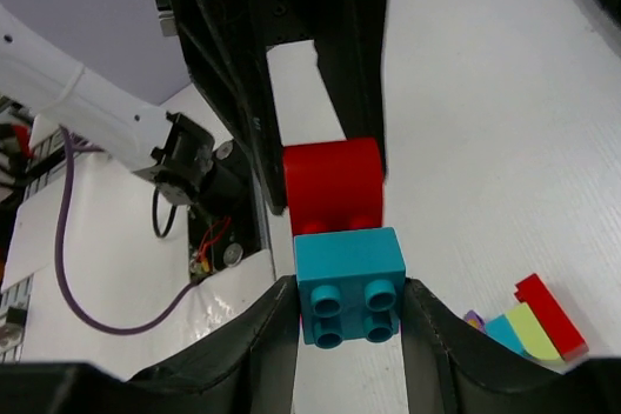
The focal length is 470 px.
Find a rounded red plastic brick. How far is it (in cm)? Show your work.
Location: (334, 178)
Opposite edges: (287, 191), (382, 181)
Size in the image = √((382 − 287)² + (191 − 181)²) = 96 px
True size ≈ 3.1 cm
Depth = focal length × true size ÷ size in the image = 470 × 3.1 ÷ 96 = 15.2 cm
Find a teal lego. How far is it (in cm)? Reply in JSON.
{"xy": [349, 271], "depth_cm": 13.1}
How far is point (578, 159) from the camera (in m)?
0.417
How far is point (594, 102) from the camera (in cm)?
43.1
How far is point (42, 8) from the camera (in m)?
0.638
